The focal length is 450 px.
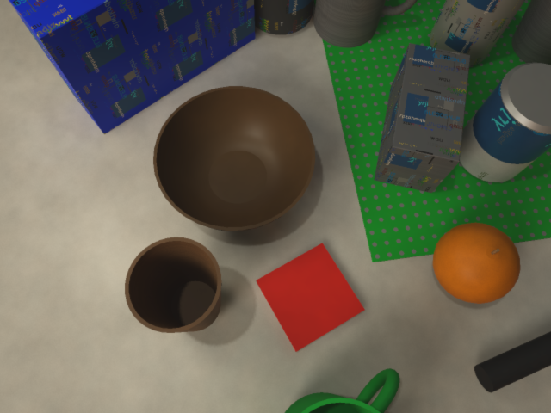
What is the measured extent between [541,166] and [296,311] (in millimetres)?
312

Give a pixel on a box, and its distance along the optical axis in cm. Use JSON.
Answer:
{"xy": [424, 119], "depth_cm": 41.8}

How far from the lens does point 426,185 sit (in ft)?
1.507

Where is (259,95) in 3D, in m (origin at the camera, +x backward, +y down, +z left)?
(-0.454, -0.113, 0.016)

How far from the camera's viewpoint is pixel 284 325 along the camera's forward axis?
0.418m

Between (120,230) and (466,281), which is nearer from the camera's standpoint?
(466,281)

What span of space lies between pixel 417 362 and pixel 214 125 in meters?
0.310

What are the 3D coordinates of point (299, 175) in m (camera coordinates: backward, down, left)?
(-0.447, -0.031, -0.024)

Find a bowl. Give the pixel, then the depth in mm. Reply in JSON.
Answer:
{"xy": [234, 158], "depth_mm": 481}

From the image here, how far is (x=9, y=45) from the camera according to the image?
0.535 metres

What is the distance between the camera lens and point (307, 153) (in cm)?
43.9

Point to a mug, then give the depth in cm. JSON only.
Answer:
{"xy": [363, 397], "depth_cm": 37.5}

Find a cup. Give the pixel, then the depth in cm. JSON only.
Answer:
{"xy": [174, 286], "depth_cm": 42.1}

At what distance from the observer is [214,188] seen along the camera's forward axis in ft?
1.538

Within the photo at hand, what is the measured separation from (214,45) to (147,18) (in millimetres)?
105

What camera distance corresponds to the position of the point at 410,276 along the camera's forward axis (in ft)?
1.452

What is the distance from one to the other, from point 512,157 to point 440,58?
119 mm

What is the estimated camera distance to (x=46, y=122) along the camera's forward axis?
49.8 centimetres

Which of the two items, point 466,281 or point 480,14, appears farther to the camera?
point 480,14

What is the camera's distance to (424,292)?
437mm
